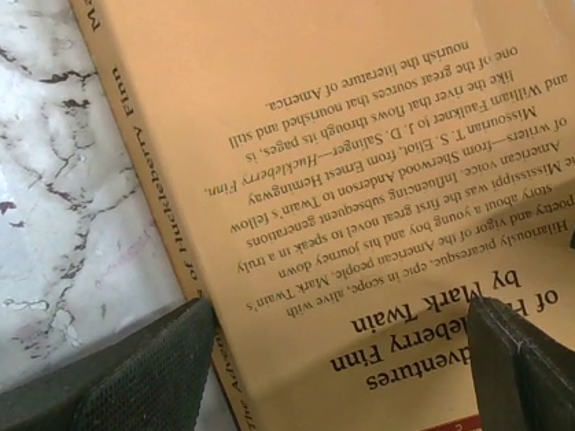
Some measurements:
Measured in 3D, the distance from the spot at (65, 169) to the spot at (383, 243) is 76 millimetres.
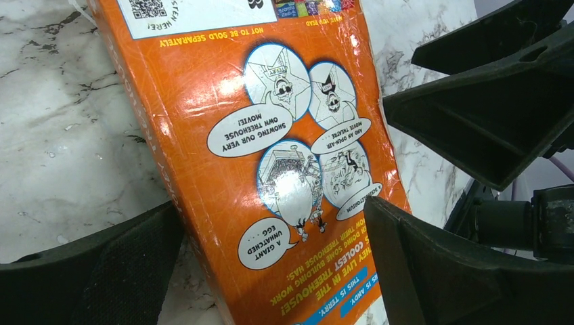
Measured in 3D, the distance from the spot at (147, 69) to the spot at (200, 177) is 44 millimetres.
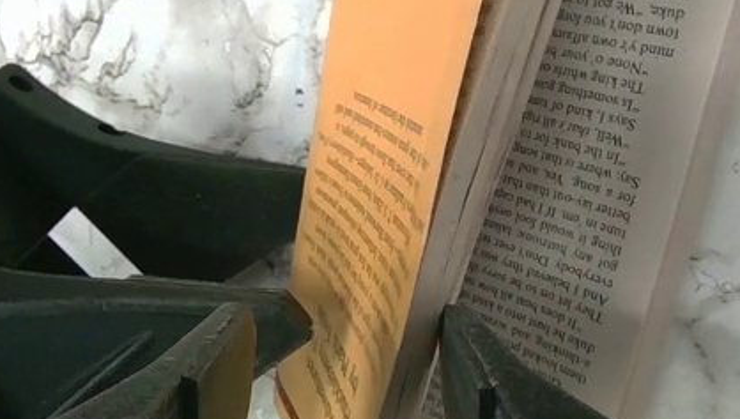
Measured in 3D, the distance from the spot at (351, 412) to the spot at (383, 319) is 26 millimetres.
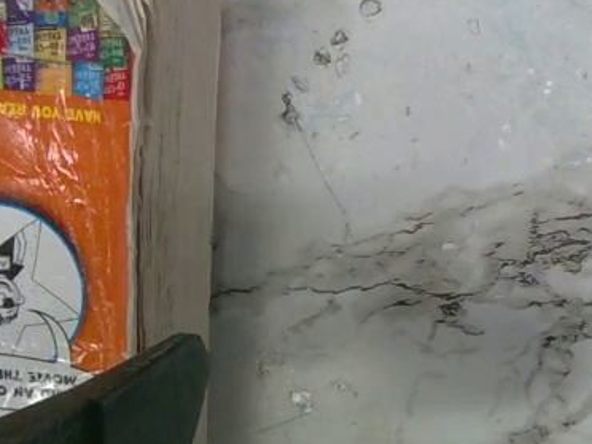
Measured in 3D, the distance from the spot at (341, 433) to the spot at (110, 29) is 125 millimetres.
